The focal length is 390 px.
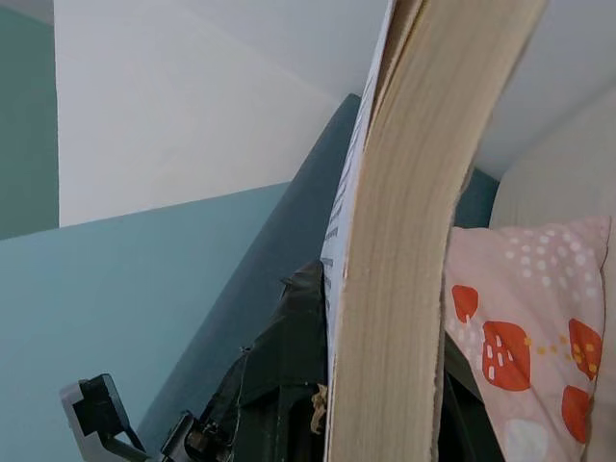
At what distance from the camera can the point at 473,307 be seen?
0.543m

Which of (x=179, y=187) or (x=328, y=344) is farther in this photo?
(x=179, y=187)

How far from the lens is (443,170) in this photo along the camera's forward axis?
0.203ft

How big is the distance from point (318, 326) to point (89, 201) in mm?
875

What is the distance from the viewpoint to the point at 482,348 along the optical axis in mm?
507

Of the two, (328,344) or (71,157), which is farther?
(71,157)

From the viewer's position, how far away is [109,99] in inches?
35.03

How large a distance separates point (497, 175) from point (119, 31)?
39.01 inches

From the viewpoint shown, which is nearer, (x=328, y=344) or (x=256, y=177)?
(x=328, y=344)

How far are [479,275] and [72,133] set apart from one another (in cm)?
86.1

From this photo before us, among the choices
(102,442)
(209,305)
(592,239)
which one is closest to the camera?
(102,442)

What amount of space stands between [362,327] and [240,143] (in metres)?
0.907

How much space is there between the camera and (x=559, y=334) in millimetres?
493

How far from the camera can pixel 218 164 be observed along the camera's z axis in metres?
0.900

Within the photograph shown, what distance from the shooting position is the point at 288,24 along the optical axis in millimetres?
880

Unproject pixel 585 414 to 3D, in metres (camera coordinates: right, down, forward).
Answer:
(0.325, 0.218, 0.456)

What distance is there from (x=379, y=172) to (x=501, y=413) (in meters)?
0.505

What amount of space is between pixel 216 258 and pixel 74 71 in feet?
1.800

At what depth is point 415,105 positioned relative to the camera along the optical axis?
6.0 cm

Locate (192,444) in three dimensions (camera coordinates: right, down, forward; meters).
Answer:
(-0.070, 0.131, 0.236)

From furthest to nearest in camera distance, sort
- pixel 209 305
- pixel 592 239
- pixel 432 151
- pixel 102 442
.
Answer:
1. pixel 209 305
2. pixel 592 239
3. pixel 102 442
4. pixel 432 151

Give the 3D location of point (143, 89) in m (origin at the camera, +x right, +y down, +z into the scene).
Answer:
(-0.386, -0.325, 0.914)

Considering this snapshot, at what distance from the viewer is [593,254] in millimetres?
546
